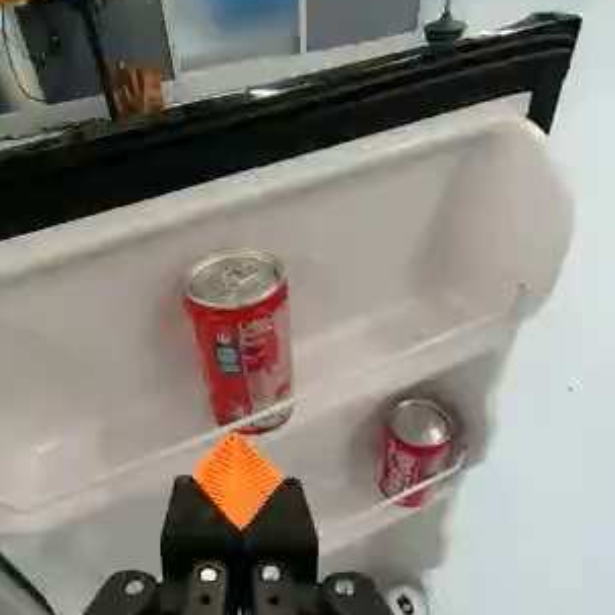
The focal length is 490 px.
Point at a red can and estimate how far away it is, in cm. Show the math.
Pixel: (236, 291)
Endpoints: (197, 345), (288, 322)
Apparent size = √((288 − 197)² + (345 − 322)²) = 94 px
True size ≈ 4.7 cm
Depth = focal length × true size ÷ apparent size = 490 × 4.7 ÷ 94 = 24.5 cm
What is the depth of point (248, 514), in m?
0.150
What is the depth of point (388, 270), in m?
0.308
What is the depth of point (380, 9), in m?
3.019
